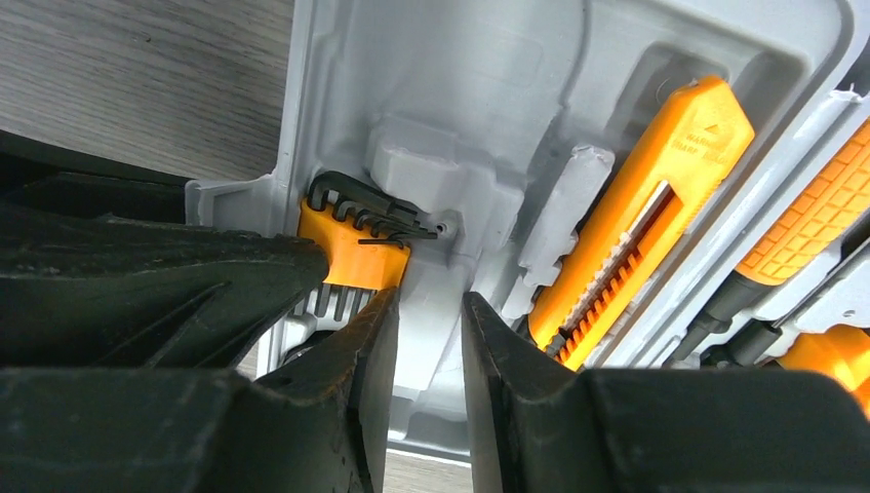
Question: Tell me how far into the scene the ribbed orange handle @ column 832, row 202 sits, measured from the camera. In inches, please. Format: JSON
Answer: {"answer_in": 4.3}

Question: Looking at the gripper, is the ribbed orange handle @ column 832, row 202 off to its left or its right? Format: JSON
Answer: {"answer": "right"}

